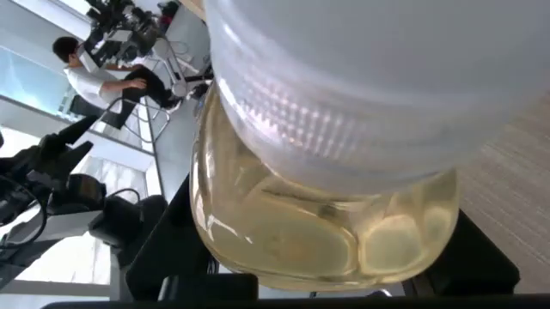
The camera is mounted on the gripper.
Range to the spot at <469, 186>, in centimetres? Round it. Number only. 33
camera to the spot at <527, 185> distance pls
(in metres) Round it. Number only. 0.30
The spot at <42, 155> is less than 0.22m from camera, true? nope
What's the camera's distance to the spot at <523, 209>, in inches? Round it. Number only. 12
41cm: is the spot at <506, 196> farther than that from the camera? nope
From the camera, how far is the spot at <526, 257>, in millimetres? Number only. 277
